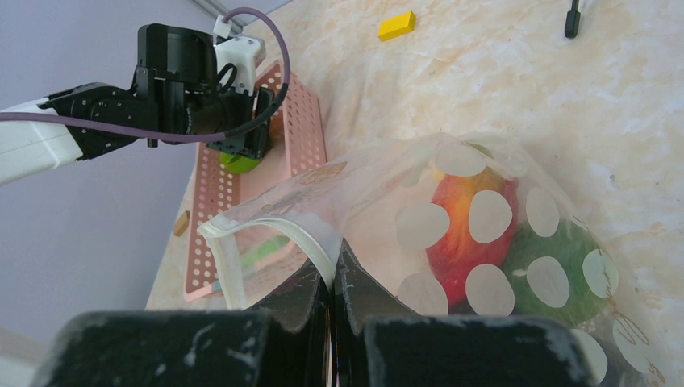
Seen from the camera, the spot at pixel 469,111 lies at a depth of thirty-six centimetres.
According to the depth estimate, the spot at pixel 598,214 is twenty-six centimetres from the camera.
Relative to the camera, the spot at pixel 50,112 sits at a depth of thirty centimetres.
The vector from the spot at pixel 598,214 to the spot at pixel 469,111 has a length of sixteen centimetres.
